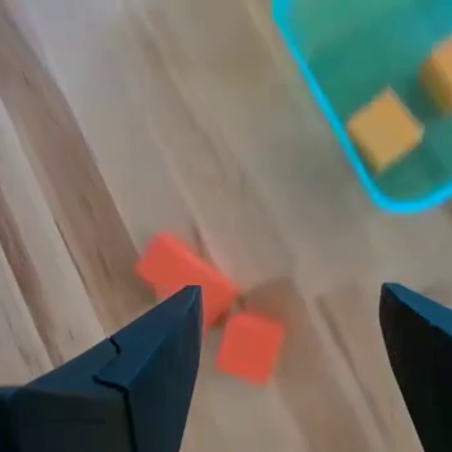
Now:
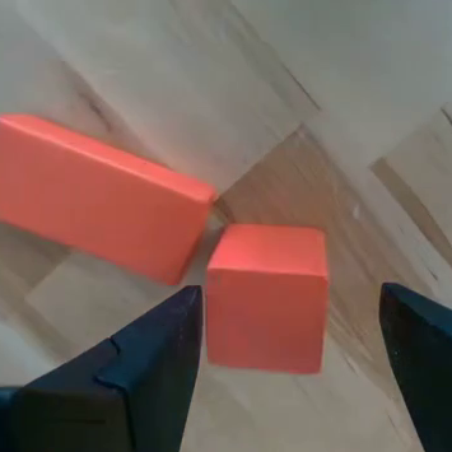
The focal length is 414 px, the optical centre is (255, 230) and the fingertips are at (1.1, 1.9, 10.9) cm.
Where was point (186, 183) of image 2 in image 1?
[227, 283]
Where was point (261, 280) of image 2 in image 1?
[250, 331]
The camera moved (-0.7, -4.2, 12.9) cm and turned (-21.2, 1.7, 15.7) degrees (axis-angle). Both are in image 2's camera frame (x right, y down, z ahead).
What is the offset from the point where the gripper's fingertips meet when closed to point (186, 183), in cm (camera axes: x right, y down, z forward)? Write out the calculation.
Same point in image 1: (227, 283)
Lens distortion: small
Corrected for the turn = (227, 283) rotated by (21.2, -1.7, -15.7) degrees = (208, 137)
Parallax in y = 137 - 183 = -46 px
Pixels from centre = 137 - 230 = -93 px
Depth = (focal length * move down - pixels from centre * move ahead) / parallax = (414 * (-4.2) - (-93) * 12.9) / (-46) = (-1738.8 - (-1199.7)) / (-46) = -539.1 / (-46) = 11.7 cm
Right of the camera = (x - centre x) * depth / focal length = (186 - 255) * 11.7 / 414 = -1.9 cm
Down from the camera = (y - centre y) * depth / focal length = (183 - 230) * 11.7 / 414 = -1.3 cm
Offset = (right, down, depth) - fingertips = (-1.9, -1.3, 11.7) - (1.1, 1.9, 10.9) = (-3.0, -3.2, 0.8) cm
If I closed now, would that point be between the fingertips? no
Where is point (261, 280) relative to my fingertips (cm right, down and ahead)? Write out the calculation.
Same point in image 1: (250, 331)
Lens distortion: small
Corrected for the turn = (250, 331) rotated by (21.2, -1.7, -15.7) degrees = (244, 177)
Parallax in y = 177 - 280 = -103 px
Pixels from centre = 177 - 230 = -53 px
Depth = (focal length * move down - pixels from centre * move ahead) / parallax = (414 * (-4.2) - (-53) * 12.9) / (-103) = (-1738.8 - (-683.7)) / (-103) = -1055.1 / (-103) = 10.2 cm
Right of the camera = (x - centre x) * depth / focal length = (261 - 255) * 10.2 / 414 = 0.1 cm
Down from the camera = (y - centre y) * depth / focal length = (280 - 230) * 10.2 / 414 = 1.2 cm
Offset = (right, down, depth) - fingertips = (0.1, 1.2, 10.2) - (1.1, 1.9, 10.9) = (-1.0, -0.7, -0.7) cm
If I closed now, would that point be between the fingertips? yes
